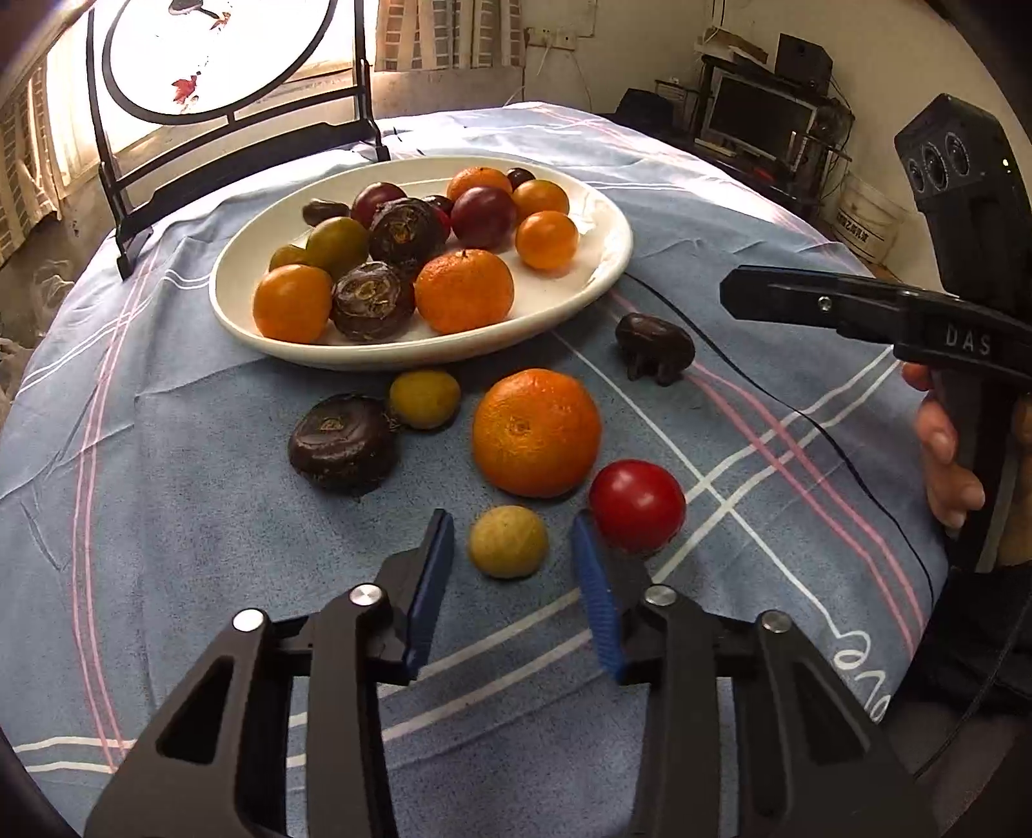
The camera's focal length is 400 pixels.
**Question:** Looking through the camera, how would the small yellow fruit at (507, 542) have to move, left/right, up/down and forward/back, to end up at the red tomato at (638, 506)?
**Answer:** 1.5 inches to the right, 0.4 inches up, 0.0 inches forward

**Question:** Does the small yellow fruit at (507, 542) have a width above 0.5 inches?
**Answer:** yes

